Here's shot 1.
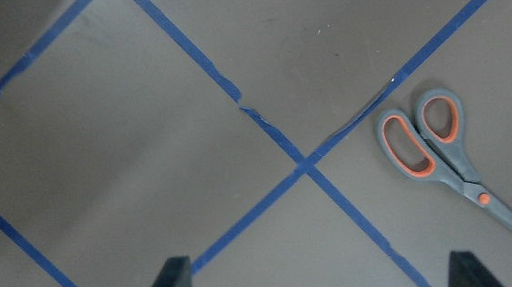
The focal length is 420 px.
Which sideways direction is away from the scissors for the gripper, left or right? left
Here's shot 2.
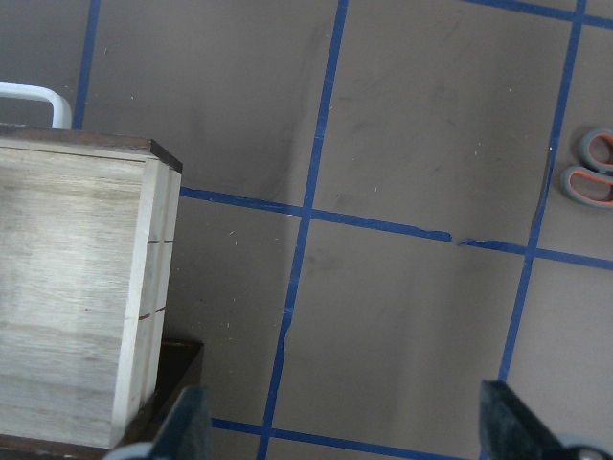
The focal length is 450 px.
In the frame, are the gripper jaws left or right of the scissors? left
